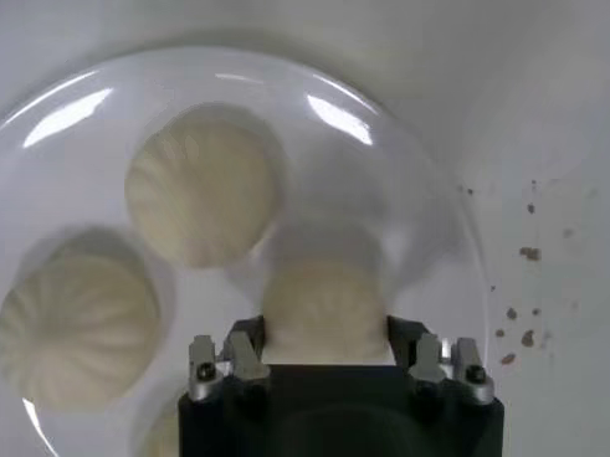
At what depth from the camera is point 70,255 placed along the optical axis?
226 mm

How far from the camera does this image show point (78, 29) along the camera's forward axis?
23.7 cm

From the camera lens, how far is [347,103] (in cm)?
22.4

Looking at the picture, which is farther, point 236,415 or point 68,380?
point 68,380

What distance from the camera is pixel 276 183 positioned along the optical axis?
0.772ft

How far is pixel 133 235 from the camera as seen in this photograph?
23.3 centimetres

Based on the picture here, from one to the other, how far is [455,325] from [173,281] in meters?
0.171

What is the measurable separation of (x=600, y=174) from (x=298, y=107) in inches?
8.22

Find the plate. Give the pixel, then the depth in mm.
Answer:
(403, 162), 235 mm

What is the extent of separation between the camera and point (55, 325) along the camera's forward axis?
0.615ft

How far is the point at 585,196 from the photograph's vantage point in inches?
10.55

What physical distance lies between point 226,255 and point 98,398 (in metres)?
0.092

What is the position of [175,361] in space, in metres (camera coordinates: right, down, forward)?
(-0.076, 0.078, 0.238)

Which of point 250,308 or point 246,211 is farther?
point 250,308

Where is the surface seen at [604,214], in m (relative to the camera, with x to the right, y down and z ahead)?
(0.201, -0.010, 0.269)

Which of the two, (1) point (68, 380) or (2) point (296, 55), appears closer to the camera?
(1) point (68, 380)

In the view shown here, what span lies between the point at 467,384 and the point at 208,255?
137mm

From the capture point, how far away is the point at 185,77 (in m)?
0.219
